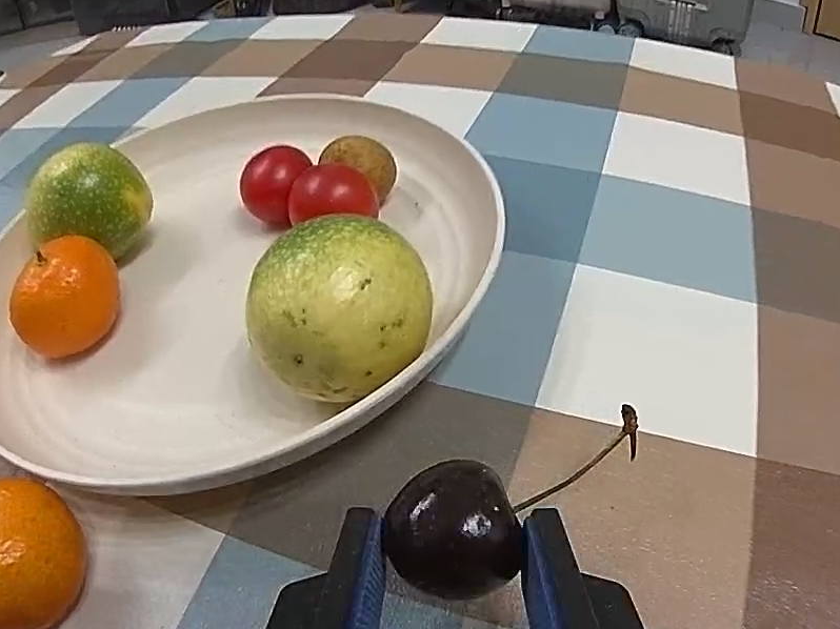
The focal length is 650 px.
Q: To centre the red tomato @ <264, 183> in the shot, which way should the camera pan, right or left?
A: Left.
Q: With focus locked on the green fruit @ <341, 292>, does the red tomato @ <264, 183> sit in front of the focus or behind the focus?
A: Behind the focus.
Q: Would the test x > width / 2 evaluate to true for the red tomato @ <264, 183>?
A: No.
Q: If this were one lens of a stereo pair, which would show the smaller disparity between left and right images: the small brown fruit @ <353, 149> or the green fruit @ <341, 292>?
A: The small brown fruit.
